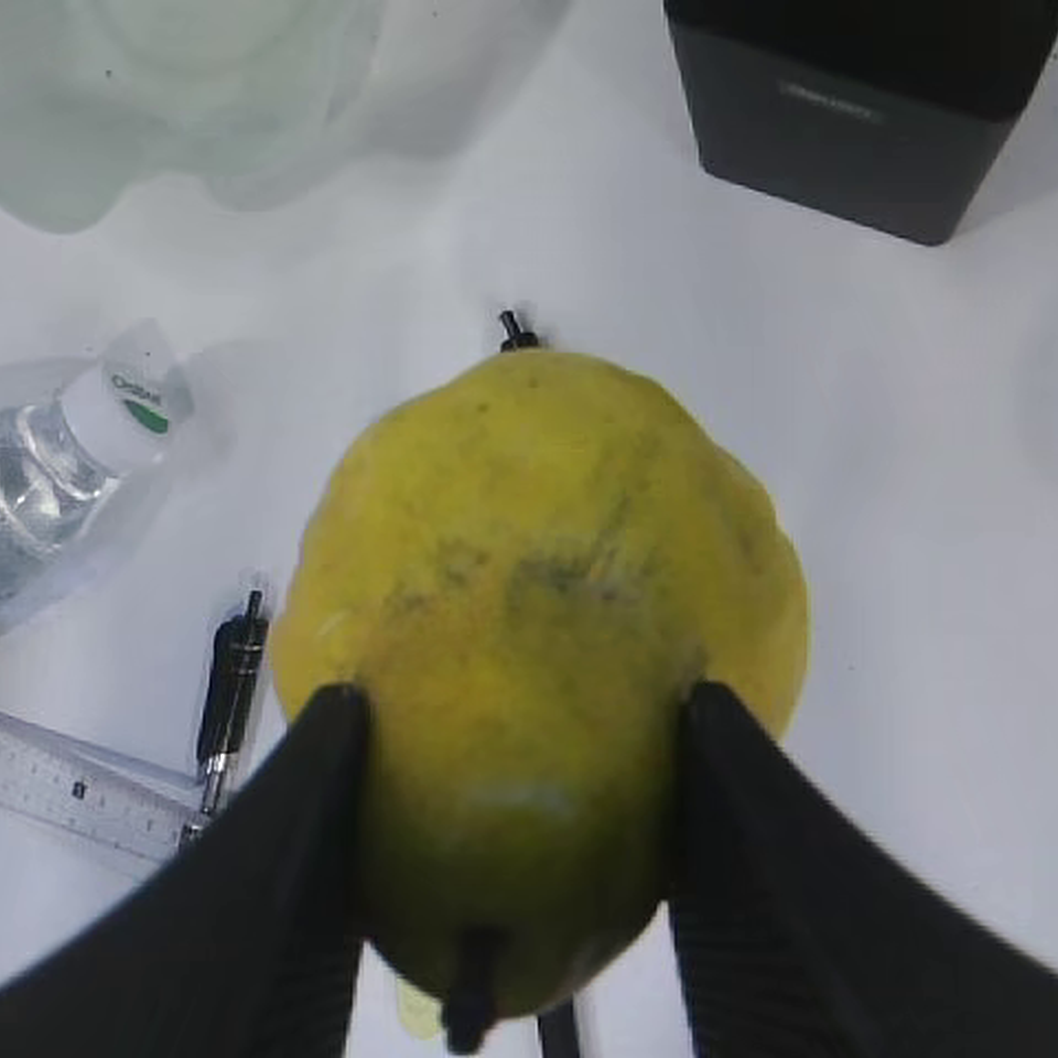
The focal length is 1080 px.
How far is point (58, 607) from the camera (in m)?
0.376
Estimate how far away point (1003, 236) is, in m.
0.302
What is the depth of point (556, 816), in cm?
9.8
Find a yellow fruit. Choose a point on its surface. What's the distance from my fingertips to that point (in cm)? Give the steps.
Where the fingertips would meet: at (514, 713), depth: about 12.1 cm
Yellow fruit: at (545, 662), depth: about 10.6 cm
Ahead = object depth - fingertip depth = 10.6 - 12.1 = -1.5 cm
Right of the fingertips: about 0.3 cm
Down from the fingertips: about -0.8 cm
Total distance = sqrt(ahead^2 + right^2 + down^2) = sqrt((-1.5)^2 + 0.3^2 + (-0.8)^2) = 1.7 cm
